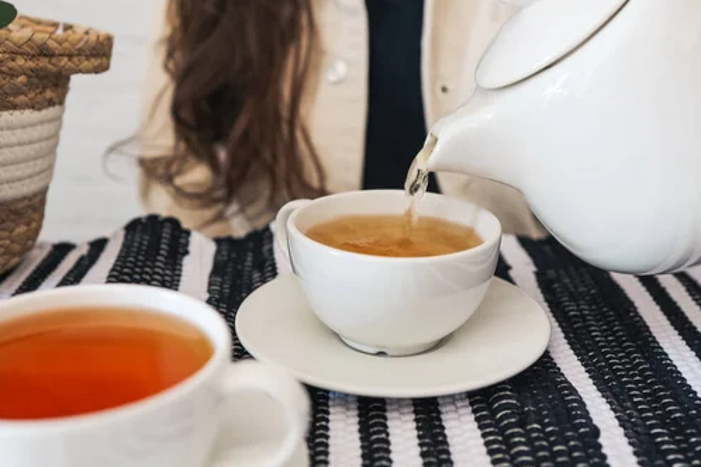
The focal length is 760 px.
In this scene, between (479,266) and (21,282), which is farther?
(21,282)

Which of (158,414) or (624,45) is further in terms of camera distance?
(624,45)

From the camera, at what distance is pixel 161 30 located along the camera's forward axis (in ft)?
3.84

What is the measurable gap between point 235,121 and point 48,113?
47 cm

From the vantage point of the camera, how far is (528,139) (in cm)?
47

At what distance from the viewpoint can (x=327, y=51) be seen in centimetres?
107

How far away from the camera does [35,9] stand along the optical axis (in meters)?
1.42

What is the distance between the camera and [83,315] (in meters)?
0.38

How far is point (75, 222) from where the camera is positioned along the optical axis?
157 cm

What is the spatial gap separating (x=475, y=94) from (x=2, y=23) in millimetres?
298

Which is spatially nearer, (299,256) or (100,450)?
(100,450)

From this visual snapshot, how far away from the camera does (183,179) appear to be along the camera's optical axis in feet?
3.79

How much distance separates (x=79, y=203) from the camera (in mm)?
1552

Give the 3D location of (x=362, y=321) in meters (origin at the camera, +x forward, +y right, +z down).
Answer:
(0.47, 0.01, 0.05)

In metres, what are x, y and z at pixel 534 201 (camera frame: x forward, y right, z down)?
(0.50, 0.12, -0.02)

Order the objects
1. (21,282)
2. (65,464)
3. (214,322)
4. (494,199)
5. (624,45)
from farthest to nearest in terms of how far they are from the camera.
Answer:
(494,199)
(21,282)
(624,45)
(214,322)
(65,464)

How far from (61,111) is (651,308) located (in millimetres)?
503

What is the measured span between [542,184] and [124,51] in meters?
1.15

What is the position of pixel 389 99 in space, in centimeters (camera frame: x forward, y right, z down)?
(110, 6, -20)

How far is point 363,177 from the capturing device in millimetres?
1109

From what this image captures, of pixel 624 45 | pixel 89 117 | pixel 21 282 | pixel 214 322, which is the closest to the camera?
pixel 214 322

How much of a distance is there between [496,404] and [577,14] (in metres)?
0.24

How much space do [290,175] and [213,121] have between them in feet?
0.52
